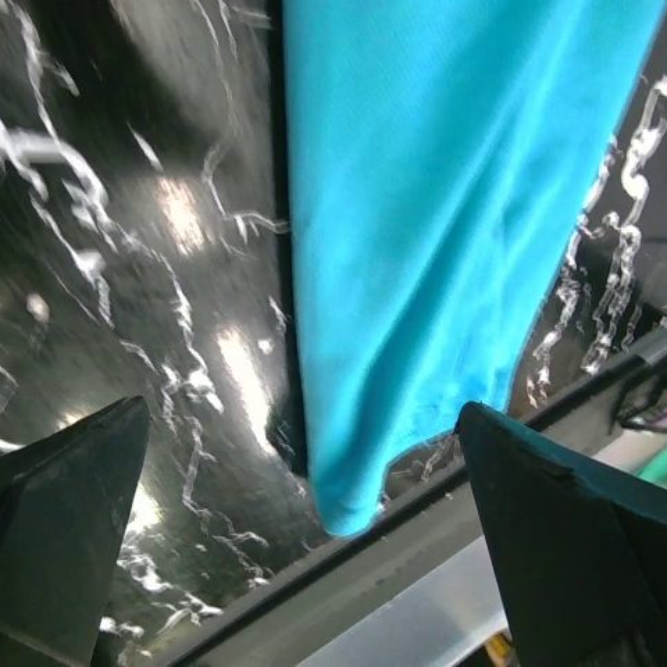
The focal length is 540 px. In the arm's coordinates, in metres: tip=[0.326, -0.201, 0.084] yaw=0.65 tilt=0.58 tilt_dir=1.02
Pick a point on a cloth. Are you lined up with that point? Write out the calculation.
Cloth: pixel (453, 124)
Going straight down, the gripper lands at: (205, 286)
Error right in the image ≈ 0.084 m
Error up in the image ≈ 0.053 m
Image right, in the arm's axes = (cos(yaw), sin(yaw)) = (cos(0.65), sin(0.65)) = (0.796, 0.605)
Image up, in the arm's axes = (-sin(yaw), cos(yaw)) = (-0.605, 0.796)
Move = error right × image right + error up × image up = 0.084 × (0.796, 0.605) + 0.053 × (-0.605, 0.796) = (0.035, 0.093) m
New position = tip + move = (0.326, -0.201) + (0.035, 0.093) = (0.361, -0.108) m
Distance to move = √(0.035² + 0.093²) = 0.099 m
Lined up (within 0.02 m)? 0.099 ≥ 0.02, so no
